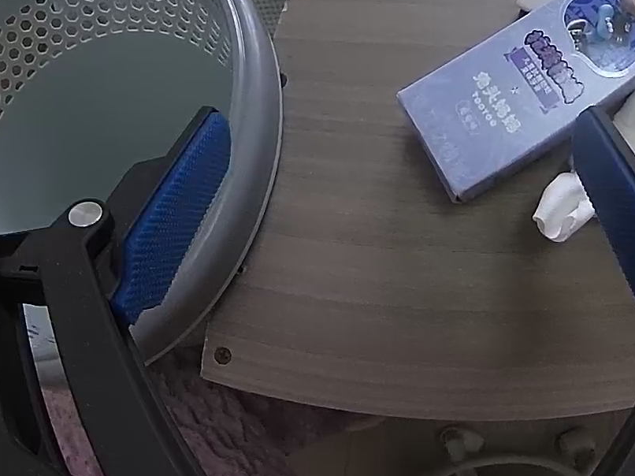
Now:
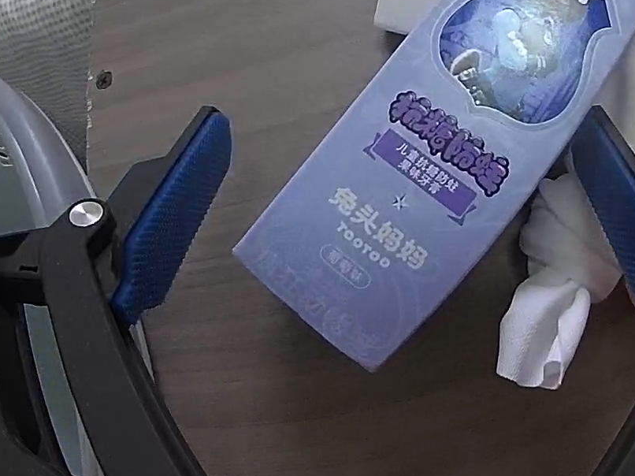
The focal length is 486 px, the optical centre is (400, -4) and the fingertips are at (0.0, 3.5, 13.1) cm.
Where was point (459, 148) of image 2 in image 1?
[558, 70]
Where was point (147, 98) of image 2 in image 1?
[336, 3]
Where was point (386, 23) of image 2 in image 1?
[523, 3]
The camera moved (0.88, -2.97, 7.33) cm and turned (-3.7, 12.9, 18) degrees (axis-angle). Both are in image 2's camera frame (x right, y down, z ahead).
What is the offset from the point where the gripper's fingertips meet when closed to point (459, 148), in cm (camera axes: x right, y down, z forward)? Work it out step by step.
In image 1: (558, 70)
Lens distortion: small
Corrected for the turn = (558, 70) rotated by (3.7, -12.9, -18) degrees = (454, 3)
Parallax in y = 3 - 148 = -145 px
Pixels from centre = 3 - (-4) = 7 px
Depth = (focal length * move down - pixels from centre * move ahead) / parallax = (486 * (-2.97) - 7 * 7.33) / (-145) = (-1443.42 - 51.31) / (-145) = -1494.73 / (-145) = 10.3 cm
Right of the camera = (x - centre x) * depth / focal length = (459 - 400) * 10.3 / 486 = 1.3 cm
Down from the camera = (y - centre y) * depth / focal length = (148 - (-4)) * 10.3 / 486 = 3.2 cm
Offset = (right, down, depth) - fingertips = (1.3, 3.2, 10.3) - (0.0, 3.5, 13.1) = (1.3, -0.3, -2.8) cm
Is that point where the fingertips would close? maybe
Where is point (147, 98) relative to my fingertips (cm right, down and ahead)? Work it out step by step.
In image 1: (336, 3)
Lens distortion: too large to triangulate
Estimated depth: about 15.5 cm
Right of the camera: about -9.1 cm
Down from the camera: about 3.7 cm
Offset = (right, down, depth) - fingertips = (-9.1, 3.7, 15.5) - (0.0, 3.5, 13.1) = (-9.1, 0.2, 2.4) cm
Is that point where the fingertips would close? no
